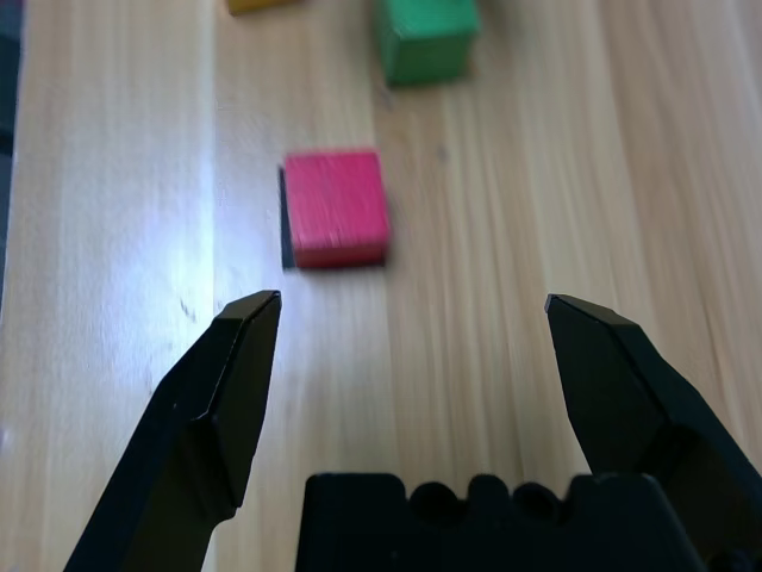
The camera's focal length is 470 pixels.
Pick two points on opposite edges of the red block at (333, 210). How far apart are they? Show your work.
True size ≈ 5.4 cm
Edge pixels: (331, 152), (337, 269)
Size in the image = √((337 − 331)² + (269 − 152)²) = 117 px
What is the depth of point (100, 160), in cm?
22.6
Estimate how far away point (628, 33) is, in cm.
27.7
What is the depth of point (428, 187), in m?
0.242
